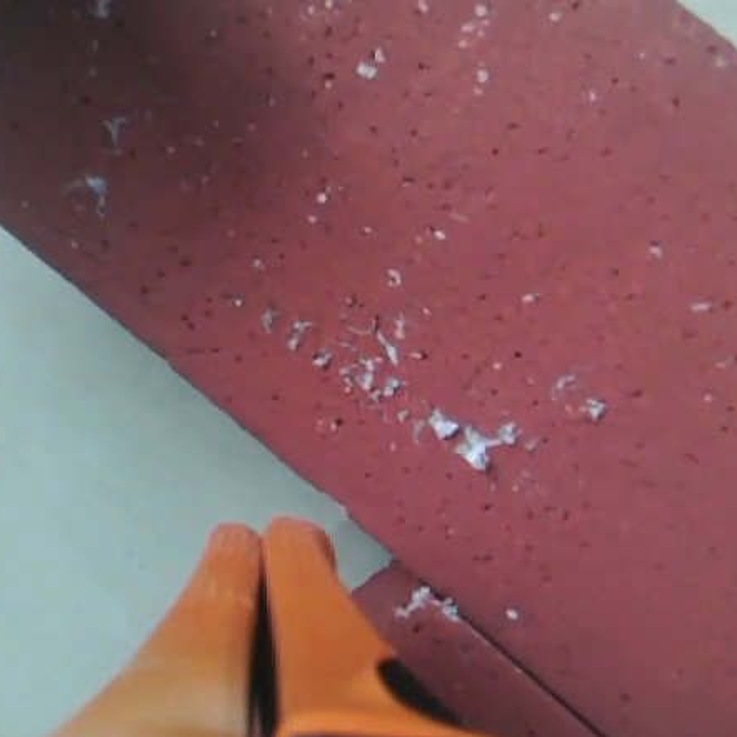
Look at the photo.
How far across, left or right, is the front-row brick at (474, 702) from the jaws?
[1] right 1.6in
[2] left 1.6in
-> [1]
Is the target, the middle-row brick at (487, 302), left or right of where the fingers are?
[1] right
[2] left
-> [1]
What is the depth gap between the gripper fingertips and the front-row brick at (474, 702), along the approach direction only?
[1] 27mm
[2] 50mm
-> [1]
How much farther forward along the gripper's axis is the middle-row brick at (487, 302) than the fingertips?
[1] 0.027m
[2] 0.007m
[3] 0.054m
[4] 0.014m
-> [3]
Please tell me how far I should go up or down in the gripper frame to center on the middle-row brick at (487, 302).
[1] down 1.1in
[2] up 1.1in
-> [2]
